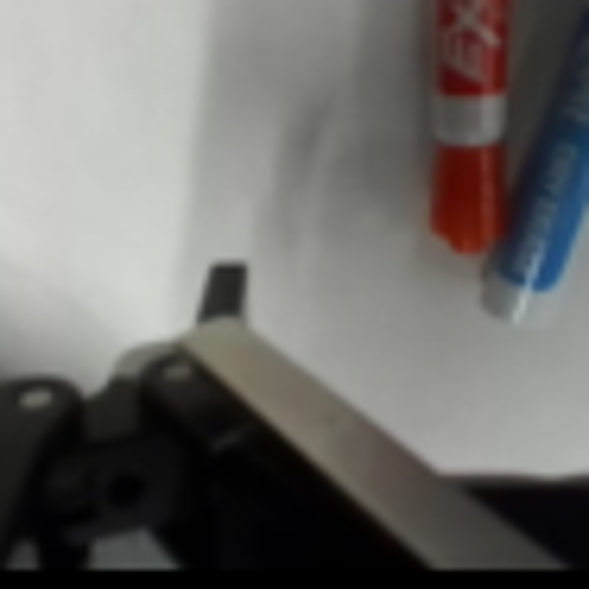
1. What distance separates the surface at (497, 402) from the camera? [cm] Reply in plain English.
The surface at (497, 402) appears at a camera distance of 22.3 cm.
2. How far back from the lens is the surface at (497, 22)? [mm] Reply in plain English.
Looking through the camera, the surface at (497, 22) is about 164 mm away.
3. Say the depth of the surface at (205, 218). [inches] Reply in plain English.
The depth of the surface at (205, 218) is 8.1 in.
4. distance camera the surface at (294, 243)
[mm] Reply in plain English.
From the viewpoint of this photo, the surface at (294, 243) is 208 mm away.
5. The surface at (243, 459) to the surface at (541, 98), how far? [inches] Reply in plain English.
From the surface at (243, 459) to the surface at (541, 98) it is 5.0 in.
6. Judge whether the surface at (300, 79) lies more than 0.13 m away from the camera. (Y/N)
Y
